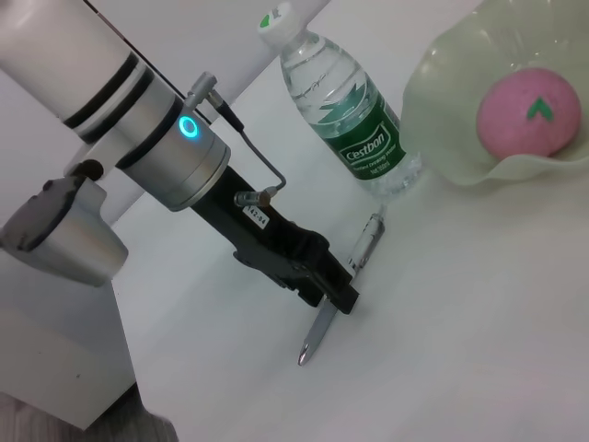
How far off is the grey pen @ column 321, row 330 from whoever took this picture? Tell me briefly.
Depth: 426mm.
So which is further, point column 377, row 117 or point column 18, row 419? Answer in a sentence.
I'd go with point column 18, row 419.
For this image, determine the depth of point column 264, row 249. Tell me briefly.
Roughly 368mm from the viewpoint.
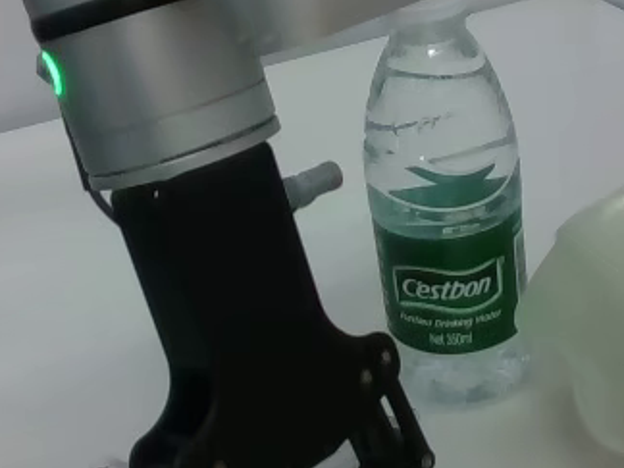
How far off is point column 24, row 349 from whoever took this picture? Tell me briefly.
Depth: 566mm.
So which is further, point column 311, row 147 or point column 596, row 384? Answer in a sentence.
I'd go with point column 311, row 147.
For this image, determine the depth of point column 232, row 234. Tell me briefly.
Roughly 310mm from the viewpoint.
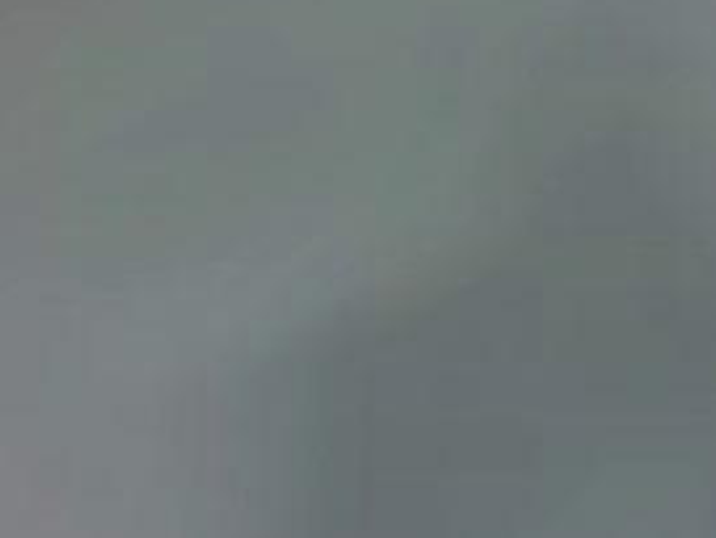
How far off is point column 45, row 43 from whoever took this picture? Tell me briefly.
Depth: 190mm.
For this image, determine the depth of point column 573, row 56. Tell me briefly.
Roughly 183mm from the viewpoint.
